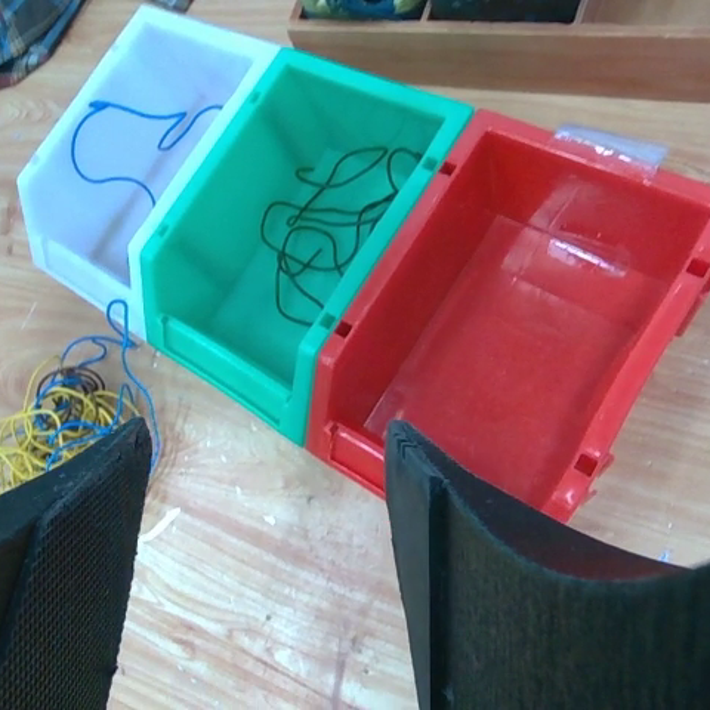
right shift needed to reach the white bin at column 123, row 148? No
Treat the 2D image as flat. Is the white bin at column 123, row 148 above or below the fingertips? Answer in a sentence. In the 2D image, the white bin at column 123, row 148 is above the fingertips.
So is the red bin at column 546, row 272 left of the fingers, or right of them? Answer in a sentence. From the hand's current position, the red bin at column 546, row 272 is to the right.
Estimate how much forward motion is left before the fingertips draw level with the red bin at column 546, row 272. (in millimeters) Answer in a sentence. Measured along the approach axis, the fingertips are short of the red bin at column 546, row 272 by 170 millimeters.
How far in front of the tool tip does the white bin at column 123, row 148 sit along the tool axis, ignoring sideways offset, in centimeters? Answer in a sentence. To be level with the white bin at column 123, row 148, the gripper must still advance 30.7 centimeters.
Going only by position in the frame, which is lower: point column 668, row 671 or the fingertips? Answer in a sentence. Point column 668, row 671 is lower in the frame.
